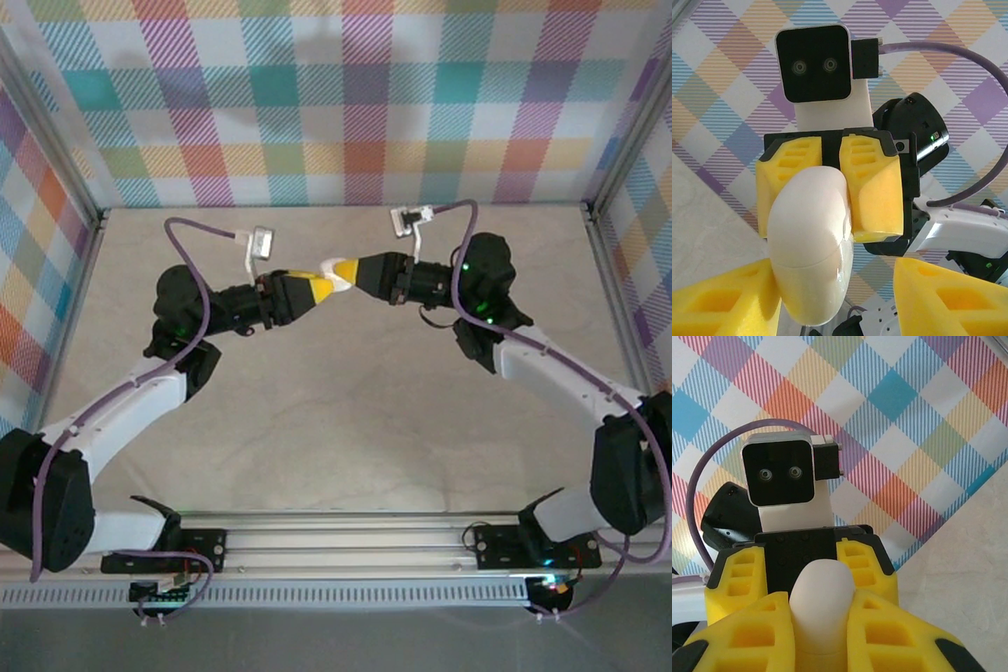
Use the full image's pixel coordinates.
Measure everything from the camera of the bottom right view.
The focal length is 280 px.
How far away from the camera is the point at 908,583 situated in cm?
65.0

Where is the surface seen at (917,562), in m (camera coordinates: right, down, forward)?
(0.185, 0.140, 0.674)

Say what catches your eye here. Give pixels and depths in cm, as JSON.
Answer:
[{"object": "case", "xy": [820, 605], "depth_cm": 7.6}]

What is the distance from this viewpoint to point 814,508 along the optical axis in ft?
0.62

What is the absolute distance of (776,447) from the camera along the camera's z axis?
155 mm

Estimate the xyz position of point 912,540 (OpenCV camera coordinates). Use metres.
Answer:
(0.194, 0.098, 0.763)

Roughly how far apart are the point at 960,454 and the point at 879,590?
2.228ft

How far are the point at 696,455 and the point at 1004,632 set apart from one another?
2.300ft

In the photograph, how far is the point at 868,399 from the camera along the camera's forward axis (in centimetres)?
65.6

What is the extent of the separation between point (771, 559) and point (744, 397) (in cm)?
56.0

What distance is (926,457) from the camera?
708 millimetres

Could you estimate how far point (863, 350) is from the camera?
62.7 centimetres

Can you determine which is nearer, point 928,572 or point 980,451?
point 928,572

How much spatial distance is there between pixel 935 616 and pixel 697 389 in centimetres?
69.8

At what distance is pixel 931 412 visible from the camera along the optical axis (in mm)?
681

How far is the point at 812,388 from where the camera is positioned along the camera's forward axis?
63.5cm

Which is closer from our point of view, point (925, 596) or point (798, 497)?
point (798, 497)

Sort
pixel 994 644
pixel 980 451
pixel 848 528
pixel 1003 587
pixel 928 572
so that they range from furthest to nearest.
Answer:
1. pixel 980 451
2. pixel 928 572
3. pixel 1003 587
4. pixel 994 644
5. pixel 848 528
